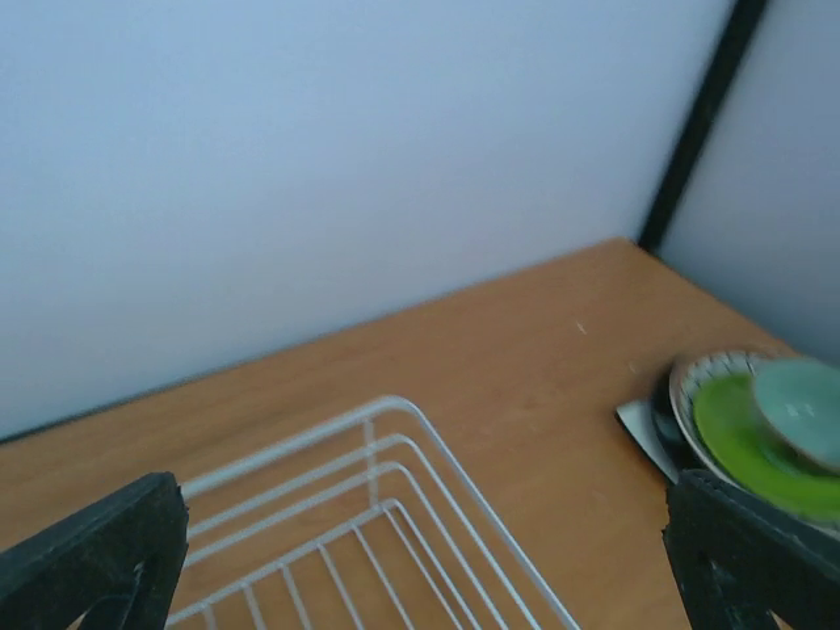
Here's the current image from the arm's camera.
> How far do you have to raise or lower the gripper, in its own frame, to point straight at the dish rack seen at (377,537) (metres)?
Down by 0.267 m
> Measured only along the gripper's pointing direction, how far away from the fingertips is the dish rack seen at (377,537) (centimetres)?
23.2 cm
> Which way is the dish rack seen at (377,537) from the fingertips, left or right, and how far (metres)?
Left by 0.035 m
